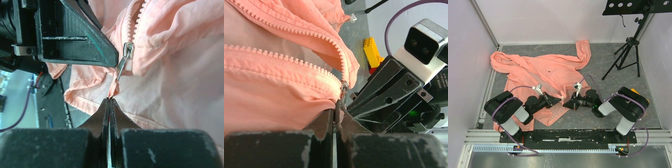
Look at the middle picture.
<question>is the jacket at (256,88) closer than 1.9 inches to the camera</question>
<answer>nope</answer>
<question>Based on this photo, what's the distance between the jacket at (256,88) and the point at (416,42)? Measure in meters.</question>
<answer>Around 0.185 meters, point to point.</answer>
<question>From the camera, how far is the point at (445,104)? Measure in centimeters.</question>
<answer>Estimated at 23.8 centimeters.</answer>
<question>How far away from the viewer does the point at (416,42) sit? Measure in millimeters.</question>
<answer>187 millimeters, roughly.</answer>
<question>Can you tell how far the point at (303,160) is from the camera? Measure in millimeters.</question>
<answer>About 30 millimeters from the camera.</answer>
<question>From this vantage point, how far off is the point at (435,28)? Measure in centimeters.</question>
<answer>It's 17.4 centimeters away.</answer>
